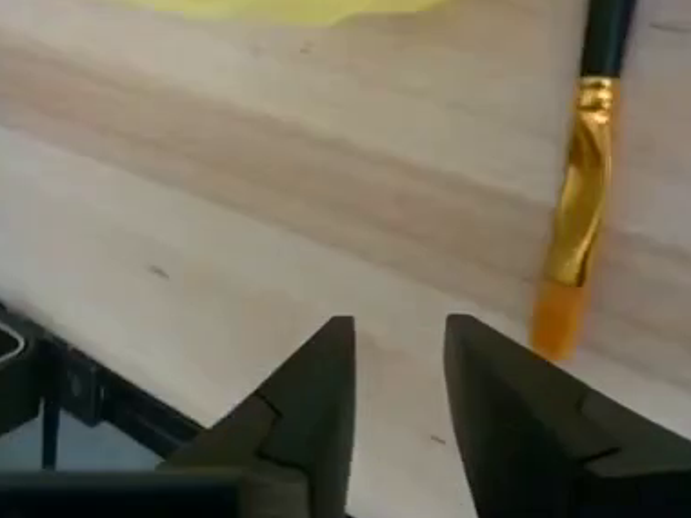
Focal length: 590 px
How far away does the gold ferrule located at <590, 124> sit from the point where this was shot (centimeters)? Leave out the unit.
10.5
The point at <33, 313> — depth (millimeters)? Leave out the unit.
213
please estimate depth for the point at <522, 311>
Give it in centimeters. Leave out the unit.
12.6
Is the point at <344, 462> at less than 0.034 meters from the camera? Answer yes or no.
No.
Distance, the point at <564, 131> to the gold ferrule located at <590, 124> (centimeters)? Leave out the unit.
0.9
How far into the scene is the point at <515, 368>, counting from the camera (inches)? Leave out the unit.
3.3
